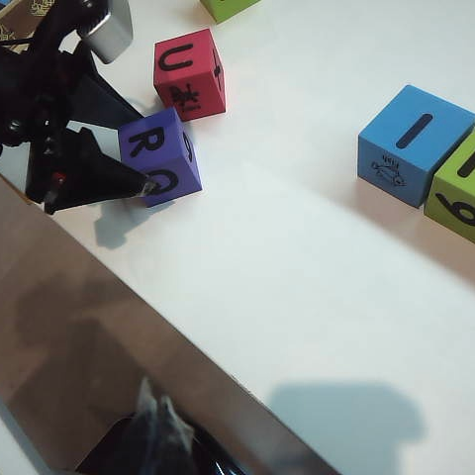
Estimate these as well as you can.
If this photo were mirrored horizontally, would the red block at (187,64) appear to the left or right of the lime green block at (468,197)?
=> right
Quick one: tapping the red block at (187,64) to move it nearer the lime green block at (468,197). right or left side, as seen in the image?
=> left
